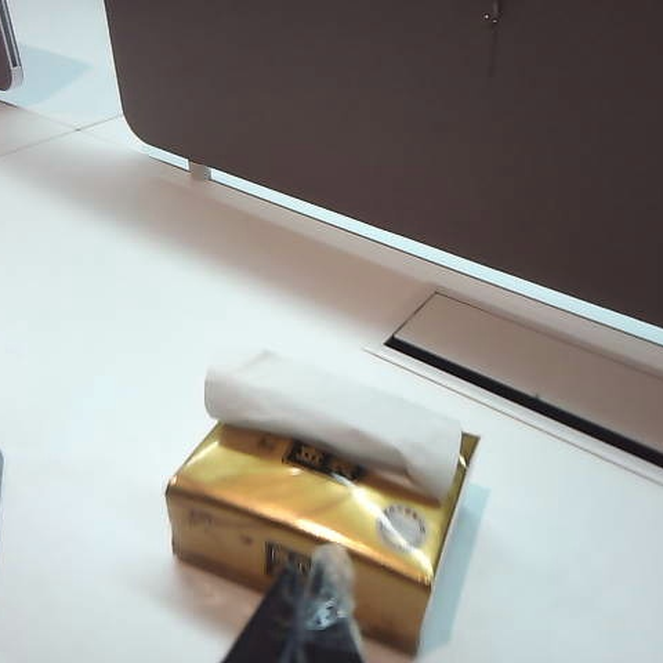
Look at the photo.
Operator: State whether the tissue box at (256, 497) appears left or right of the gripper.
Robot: Left for the tissue box at (256, 497).
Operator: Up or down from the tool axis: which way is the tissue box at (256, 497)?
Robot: It's down.
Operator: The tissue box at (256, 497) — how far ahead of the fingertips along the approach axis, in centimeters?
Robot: Estimated 14.8 cm.
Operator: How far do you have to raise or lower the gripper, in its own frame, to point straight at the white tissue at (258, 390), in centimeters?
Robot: Move the gripper 10.7 cm down.
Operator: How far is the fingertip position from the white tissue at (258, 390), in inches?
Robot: My estimate: 8.7 in.
